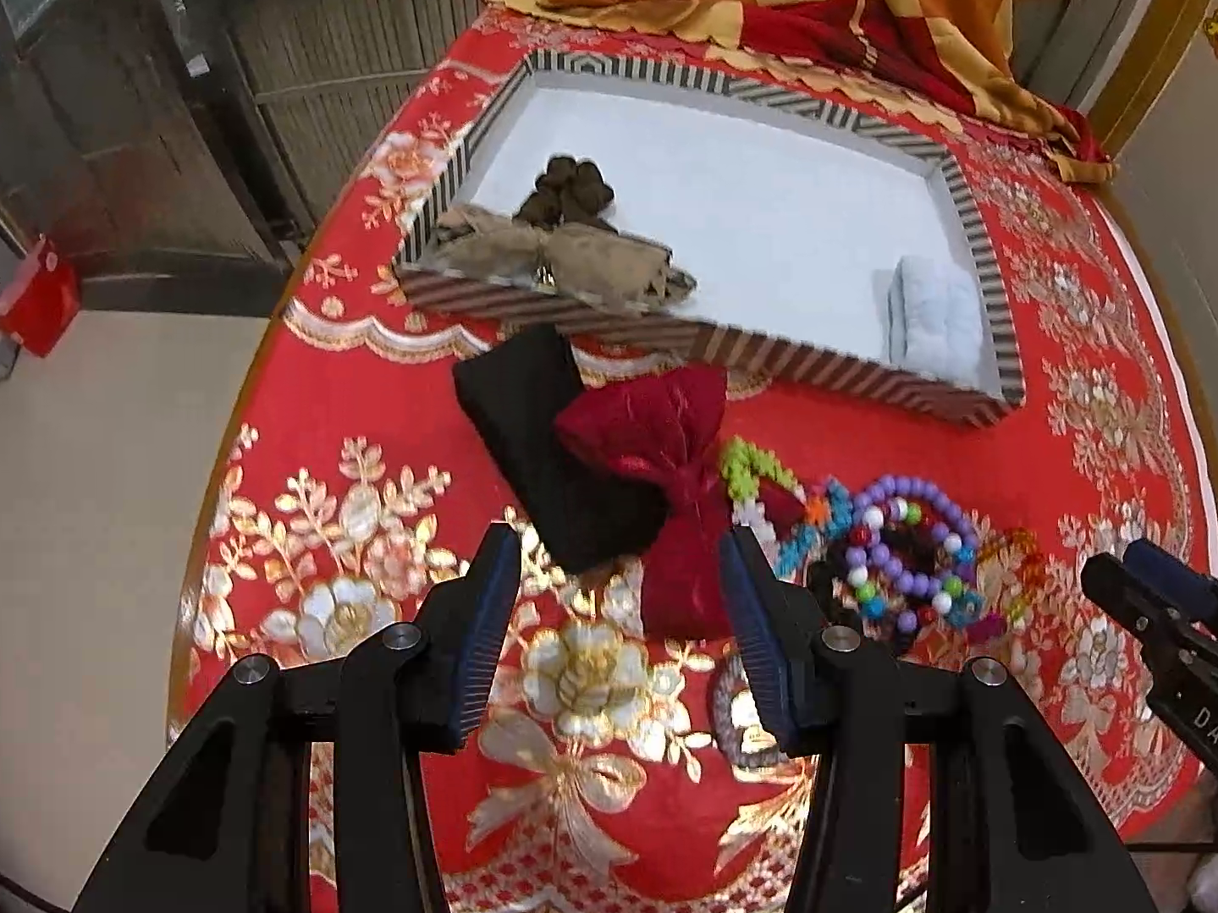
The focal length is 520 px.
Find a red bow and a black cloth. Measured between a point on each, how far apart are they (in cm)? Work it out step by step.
Red bow: at (649, 430), depth ≈ 19.5 cm
Black cloth: at (592, 518), depth ≈ 18.8 cm
Offset across the image ≈ 3.8 cm
Depth offset = 19.5 − 18.8 = 0.7 cm
Total distance = √(offset across the image² + depth offset²) = √(3.8² + 0.7²) = 3.9 cm
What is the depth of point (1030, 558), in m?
0.214
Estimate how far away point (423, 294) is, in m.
0.238
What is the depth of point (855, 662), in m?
0.070
